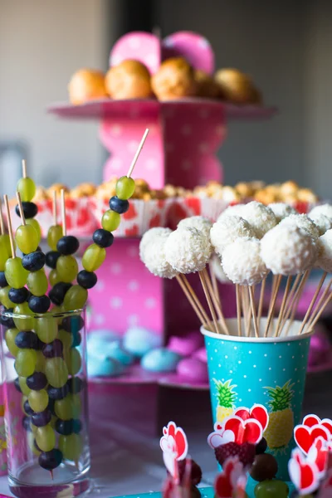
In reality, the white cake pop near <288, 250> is four centimetres wide.
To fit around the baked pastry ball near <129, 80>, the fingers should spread five centimetres.
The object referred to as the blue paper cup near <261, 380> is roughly thirteen centimetres long.
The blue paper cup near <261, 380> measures eight centimetres across.
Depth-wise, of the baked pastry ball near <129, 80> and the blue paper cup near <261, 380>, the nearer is the blue paper cup.
